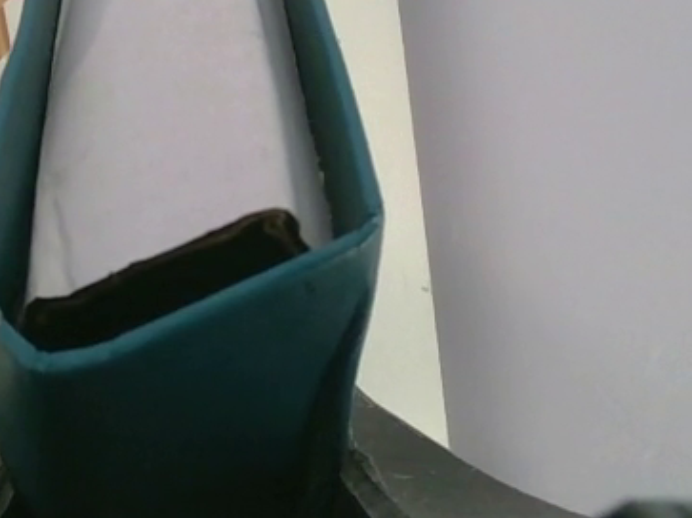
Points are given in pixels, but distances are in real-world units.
How far is point <101, 101> located from point <502, 444>? A rough figure will do.

approx. 83 centimetres

camera to point <197, 437> distance pls
A rough figure will do.

approx. 8 centimetres

How far does the camera sit from point <540, 355>? A rough figure will do.

approx. 84 centimetres

Which is at less depth: point <412, 202> or point <187, 250>?

point <187, 250>

Distance of point <506, 90> from camera < 200 centimetres? (yes/no)

yes

How far does point <412, 202> sit from point <187, 250>? A rough figure will do.

approx. 77 centimetres

At what distance from the camera does point <101, 101> appear? A rough figure will do.

approx. 8 centimetres

Is distance camera to point <502, 444> smaller than 40 centimetres? (yes/no)

no

